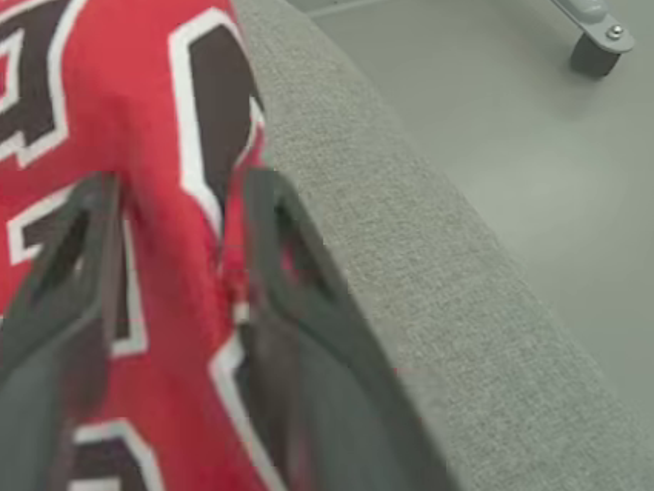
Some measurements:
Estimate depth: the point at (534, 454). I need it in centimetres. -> ~25.9 cm
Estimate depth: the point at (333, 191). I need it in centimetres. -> ~29.0 cm
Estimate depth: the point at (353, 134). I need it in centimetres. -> ~31.5 cm
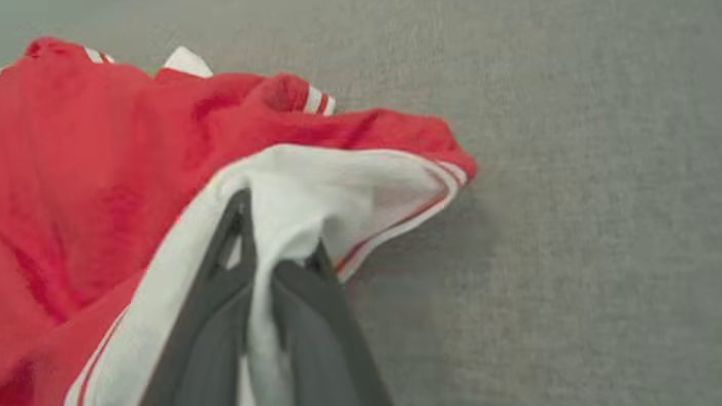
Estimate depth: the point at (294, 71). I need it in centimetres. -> ~26.4 cm
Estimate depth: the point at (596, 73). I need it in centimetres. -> ~21.6 cm
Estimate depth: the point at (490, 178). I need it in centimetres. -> ~20.1 cm
